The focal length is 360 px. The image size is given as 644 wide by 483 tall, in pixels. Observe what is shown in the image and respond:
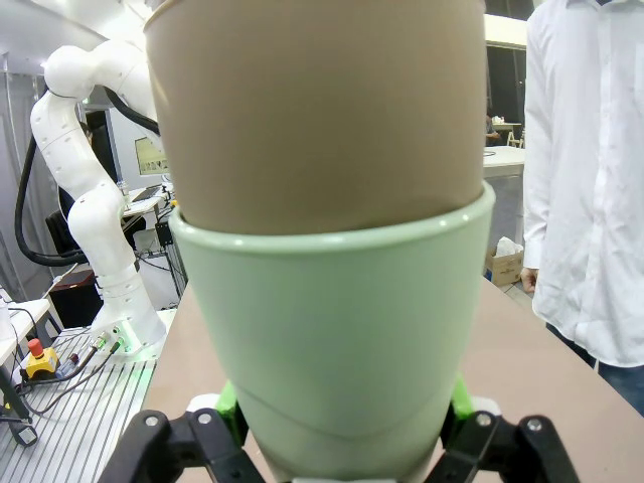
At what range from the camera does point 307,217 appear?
0.06 metres

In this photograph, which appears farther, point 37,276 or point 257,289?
point 37,276

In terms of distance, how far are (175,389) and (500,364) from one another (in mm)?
453

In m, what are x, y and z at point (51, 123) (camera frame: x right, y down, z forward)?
(-0.569, -0.274, 0.573)

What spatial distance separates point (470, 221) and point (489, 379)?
1.400 ft

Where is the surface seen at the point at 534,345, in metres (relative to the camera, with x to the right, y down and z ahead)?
(0.305, 0.132, 0.444)

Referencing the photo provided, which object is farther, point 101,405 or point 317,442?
point 101,405

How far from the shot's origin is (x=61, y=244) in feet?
7.36

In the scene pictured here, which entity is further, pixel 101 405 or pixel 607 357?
pixel 101 405

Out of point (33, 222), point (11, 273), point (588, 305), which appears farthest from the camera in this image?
point (33, 222)

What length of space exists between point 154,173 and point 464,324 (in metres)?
3.49

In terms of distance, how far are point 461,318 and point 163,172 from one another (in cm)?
336.5

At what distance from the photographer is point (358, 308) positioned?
60mm

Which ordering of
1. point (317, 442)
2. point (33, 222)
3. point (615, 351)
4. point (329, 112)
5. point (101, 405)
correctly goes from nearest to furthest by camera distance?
point (329, 112)
point (317, 442)
point (615, 351)
point (101, 405)
point (33, 222)

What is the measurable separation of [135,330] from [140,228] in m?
1.97

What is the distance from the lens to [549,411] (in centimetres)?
33.1

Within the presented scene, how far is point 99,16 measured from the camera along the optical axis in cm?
254.1

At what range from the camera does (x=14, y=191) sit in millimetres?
2962

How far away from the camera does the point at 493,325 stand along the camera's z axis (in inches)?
19.97

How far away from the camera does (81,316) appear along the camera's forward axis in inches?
80.29

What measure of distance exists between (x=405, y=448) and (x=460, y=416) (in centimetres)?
2.3

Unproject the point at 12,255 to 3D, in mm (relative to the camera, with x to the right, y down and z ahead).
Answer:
(-3589, 18, 3081)

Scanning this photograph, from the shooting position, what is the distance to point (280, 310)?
0.06 metres
